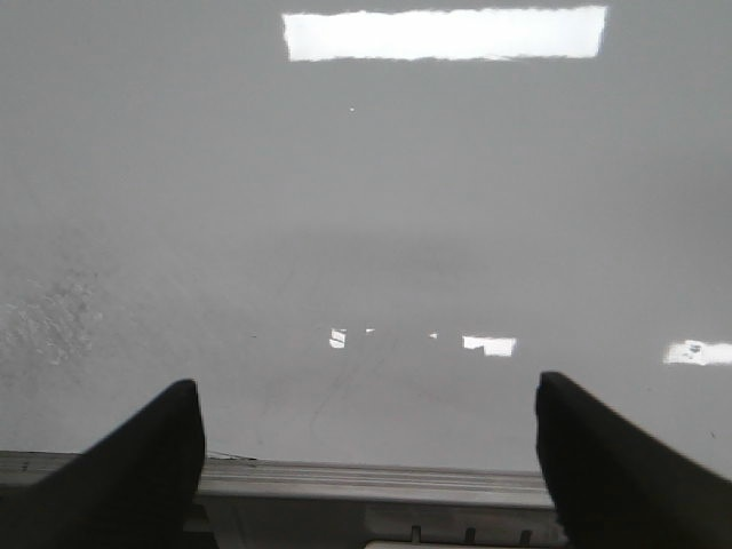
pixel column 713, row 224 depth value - 307 mm
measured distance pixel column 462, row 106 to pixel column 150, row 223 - 194 mm
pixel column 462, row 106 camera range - 320 mm
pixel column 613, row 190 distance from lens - 312 mm
